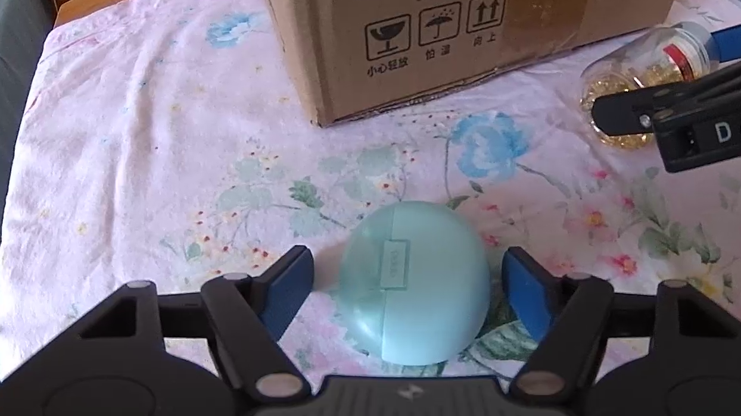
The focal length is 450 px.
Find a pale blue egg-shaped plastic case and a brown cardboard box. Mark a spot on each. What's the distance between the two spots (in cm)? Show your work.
Pale blue egg-shaped plastic case: pixel (413, 294), depth ≈ 13.1 cm
Brown cardboard box: pixel (526, 1), depth ≈ 19.7 cm
Offset across the image ≈ 12.6 cm
Depth offset = 19.7 - 13.1 = 6.6 cm
Straight-line distance = √(offset across the image² + depth offset²) = √(12.6² + 6.6²) = 14.2 cm
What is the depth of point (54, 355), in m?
0.053
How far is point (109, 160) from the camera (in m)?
0.188
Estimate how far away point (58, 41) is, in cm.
25.6
